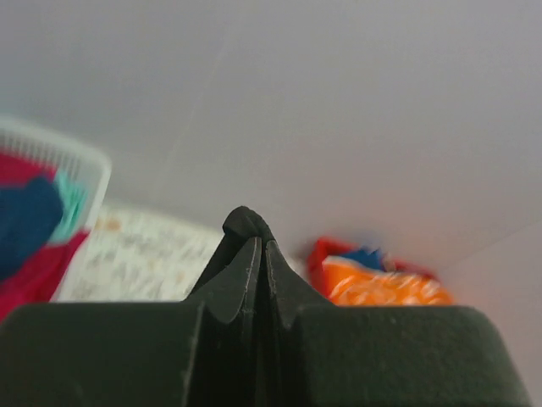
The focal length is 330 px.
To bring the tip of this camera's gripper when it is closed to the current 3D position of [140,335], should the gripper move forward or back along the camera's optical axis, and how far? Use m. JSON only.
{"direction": "back", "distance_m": 0.117}

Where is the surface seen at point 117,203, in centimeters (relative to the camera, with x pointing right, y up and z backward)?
(-30.4, 0.6, -68.3)

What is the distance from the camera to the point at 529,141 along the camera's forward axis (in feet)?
2.073

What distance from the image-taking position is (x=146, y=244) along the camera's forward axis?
2.301 ft

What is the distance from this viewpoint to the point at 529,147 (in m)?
0.642

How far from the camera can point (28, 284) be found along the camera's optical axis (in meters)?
0.469

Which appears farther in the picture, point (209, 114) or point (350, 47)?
point (209, 114)

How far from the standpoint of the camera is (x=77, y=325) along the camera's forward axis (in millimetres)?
32

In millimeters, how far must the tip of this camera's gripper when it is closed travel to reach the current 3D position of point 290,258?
712

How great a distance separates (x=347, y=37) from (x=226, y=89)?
0.196 m

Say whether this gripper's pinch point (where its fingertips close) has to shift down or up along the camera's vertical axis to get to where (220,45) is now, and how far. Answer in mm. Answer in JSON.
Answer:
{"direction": "up", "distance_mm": 250}

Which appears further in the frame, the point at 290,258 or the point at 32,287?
the point at 290,258

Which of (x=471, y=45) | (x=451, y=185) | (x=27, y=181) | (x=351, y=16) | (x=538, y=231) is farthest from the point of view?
(x=538, y=231)

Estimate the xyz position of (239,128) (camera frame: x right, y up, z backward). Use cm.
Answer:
(-4.3, 13.5, -57.4)

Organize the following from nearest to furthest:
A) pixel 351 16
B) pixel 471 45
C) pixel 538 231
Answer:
pixel 351 16 → pixel 471 45 → pixel 538 231

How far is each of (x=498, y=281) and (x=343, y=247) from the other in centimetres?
40.0

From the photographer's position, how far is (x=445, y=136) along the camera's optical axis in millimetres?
618

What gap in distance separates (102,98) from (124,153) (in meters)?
0.107

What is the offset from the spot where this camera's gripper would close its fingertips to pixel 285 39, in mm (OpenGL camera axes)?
(32, 259, -327)

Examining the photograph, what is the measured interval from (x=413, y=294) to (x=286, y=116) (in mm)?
601

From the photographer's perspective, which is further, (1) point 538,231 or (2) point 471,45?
(1) point 538,231

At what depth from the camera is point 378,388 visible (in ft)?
0.094

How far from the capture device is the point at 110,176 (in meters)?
0.630

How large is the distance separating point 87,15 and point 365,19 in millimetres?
379

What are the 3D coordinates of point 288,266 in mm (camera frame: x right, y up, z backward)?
(8, -20, -109)

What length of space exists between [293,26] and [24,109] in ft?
1.438

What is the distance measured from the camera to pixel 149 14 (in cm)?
44.1
